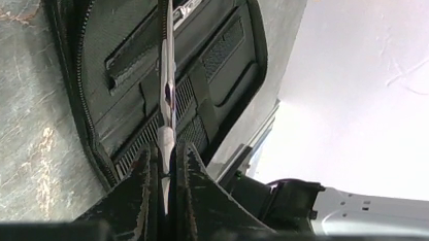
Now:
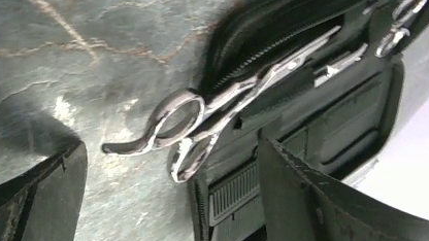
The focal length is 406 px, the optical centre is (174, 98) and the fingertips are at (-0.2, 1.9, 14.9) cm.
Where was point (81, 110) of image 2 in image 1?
out of view
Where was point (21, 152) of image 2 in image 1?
out of view
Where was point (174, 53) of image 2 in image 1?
[35, 11]
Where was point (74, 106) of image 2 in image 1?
out of view
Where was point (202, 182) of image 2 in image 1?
[103, 153]
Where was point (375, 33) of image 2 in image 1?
out of view
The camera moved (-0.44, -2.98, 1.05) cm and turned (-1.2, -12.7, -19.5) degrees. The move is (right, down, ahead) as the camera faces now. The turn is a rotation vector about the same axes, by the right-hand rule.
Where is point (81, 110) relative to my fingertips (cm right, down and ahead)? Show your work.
Match in image 1: out of view, so can't triangulate
Depth by eye ≈ 13.7 cm
Right of the camera = (x - centre x) · depth / focal length = (81 - 174) · 13.7 / 406 = -3.1 cm
Down from the camera = (y - centre y) · depth / focal length = (110 - 98) · 13.7 / 406 = 0.4 cm
Offset = (right, down, depth) - fingertips = (-3.1, 0.4, 13.7) - (-0.2, 1.9, 14.9) = (-2.9, -1.5, -1.2) cm
Is that point where the fingertips would close? no
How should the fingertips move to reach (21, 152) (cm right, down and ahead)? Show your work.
Match in image 1: out of view, so can't triangulate
Depth by eye ≈ 13.2 cm
Right of the camera = (x - centre x) · depth / focal length = (21 - 174) · 13.2 / 406 = -5.0 cm
Down from the camera = (y - centre y) · depth / focal length = (152 - 98) · 13.2 / 406 = 1.8 cm
Offset = (right, down, depth) - fingertips = (-5.0, 1.8, 13.2) - (-0.2, 1.9, 14.9) = (-4.8, -0.1, -1.7) cm
Is that point where the fingertips would close? maybe
